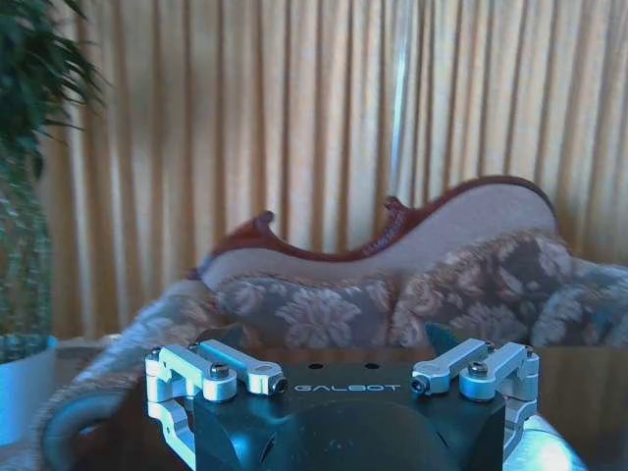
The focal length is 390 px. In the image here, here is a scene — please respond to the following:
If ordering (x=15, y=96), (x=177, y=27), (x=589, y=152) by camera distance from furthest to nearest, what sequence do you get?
(x=589, y=152) → (x=177, y=27) → (x=15, y=96)

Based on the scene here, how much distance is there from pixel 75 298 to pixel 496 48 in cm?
281.6

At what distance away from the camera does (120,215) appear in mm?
2144

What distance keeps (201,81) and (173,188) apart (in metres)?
0.606

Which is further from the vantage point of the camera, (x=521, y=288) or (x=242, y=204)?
(x=242, y=204)

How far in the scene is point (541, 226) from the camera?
170.7 cm

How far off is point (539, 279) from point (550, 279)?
45 millimetres

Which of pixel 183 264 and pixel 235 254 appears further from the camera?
pixel 183 264

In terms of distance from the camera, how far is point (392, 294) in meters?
1.569

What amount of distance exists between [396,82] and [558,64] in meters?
0.984

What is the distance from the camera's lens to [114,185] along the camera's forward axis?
2.121 metres

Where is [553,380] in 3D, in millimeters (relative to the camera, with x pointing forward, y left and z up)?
(480, -298, -175)

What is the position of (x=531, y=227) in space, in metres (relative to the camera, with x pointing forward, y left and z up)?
(1.596, -0.895, 0.057)

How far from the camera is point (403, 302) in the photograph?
1.527 meters

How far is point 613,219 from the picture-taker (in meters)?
2.419

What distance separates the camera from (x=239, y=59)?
2.082 m

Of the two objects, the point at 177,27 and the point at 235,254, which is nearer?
the point at 235,254

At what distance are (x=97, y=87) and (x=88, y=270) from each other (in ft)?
3.257

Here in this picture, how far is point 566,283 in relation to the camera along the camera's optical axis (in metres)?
1.486

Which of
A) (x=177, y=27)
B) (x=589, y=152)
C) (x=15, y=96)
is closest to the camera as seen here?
(x=15, y=96)

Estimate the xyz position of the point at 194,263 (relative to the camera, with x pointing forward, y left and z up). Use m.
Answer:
(2.256, 0.708, -0.132)

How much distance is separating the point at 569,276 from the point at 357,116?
1.312m

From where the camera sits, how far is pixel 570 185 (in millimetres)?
2378
